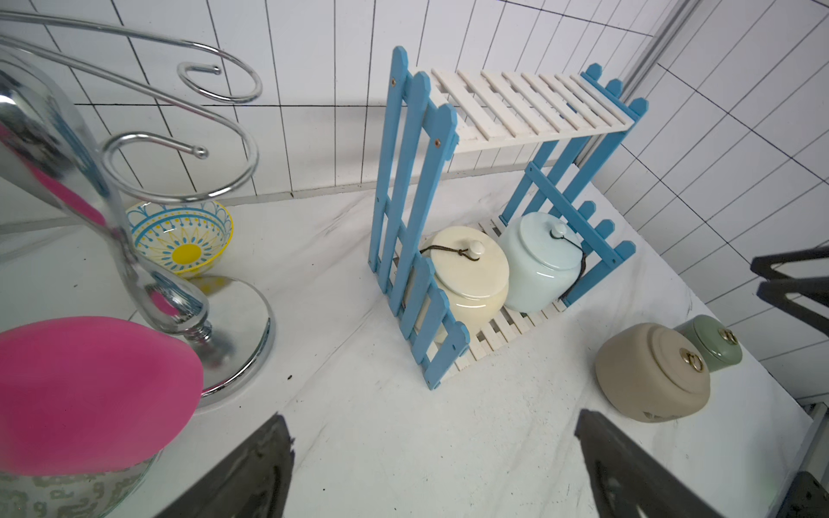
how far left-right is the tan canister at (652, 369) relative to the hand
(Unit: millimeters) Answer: My estimate is 288 millimeters right.
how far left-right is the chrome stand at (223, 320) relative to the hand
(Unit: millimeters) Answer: My estimate is 241 millimeters left.
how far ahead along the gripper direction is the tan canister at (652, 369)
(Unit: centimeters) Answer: I'd say 21.2 centimeters.
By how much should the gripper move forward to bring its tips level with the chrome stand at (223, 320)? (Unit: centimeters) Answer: Around 21.1 centimeters forward.
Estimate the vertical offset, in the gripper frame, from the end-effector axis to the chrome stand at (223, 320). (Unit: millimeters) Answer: Go 125 millimeters down.
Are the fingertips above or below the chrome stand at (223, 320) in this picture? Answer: In the picture, the fingertips are below the chrome stand at (223, 320).
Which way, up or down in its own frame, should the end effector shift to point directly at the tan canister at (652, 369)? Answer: Go down.
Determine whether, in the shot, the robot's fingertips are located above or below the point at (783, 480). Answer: The robot's fingertips appear above the point at (783, 480) in the shot.
